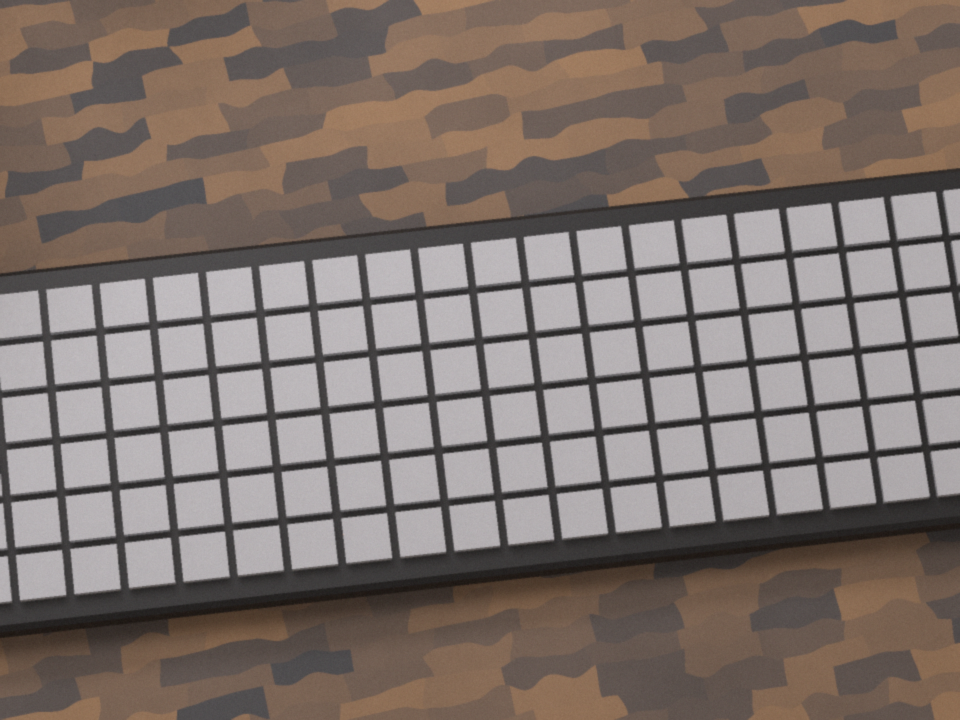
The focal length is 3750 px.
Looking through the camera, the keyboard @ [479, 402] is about 4.3ft away.
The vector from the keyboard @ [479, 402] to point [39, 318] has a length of 0.5ft.
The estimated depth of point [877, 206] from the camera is 4.4ft.
